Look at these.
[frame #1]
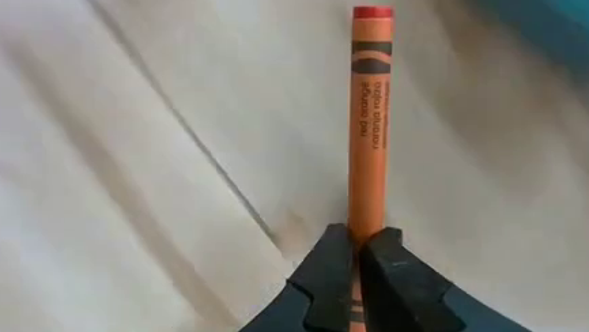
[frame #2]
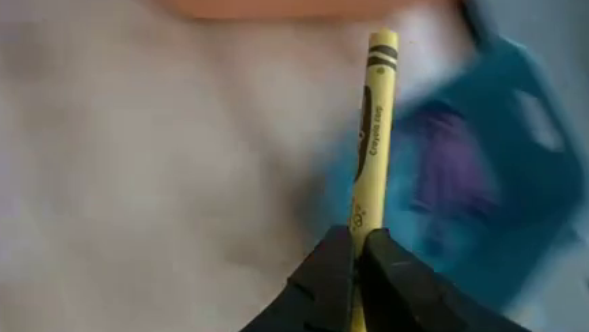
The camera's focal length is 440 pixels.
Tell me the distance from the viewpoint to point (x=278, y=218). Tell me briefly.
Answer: Approximately 0.287 m.
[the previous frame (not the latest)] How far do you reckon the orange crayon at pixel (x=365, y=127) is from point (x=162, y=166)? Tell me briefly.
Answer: roughly 0.118 m
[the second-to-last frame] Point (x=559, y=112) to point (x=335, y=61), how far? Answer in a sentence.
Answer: My estimate is 0.096 m.
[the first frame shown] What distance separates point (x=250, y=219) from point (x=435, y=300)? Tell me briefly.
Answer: roughly 0.124 m
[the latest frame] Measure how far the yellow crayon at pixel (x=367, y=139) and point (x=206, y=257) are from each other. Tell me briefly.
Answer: ~0.182 m
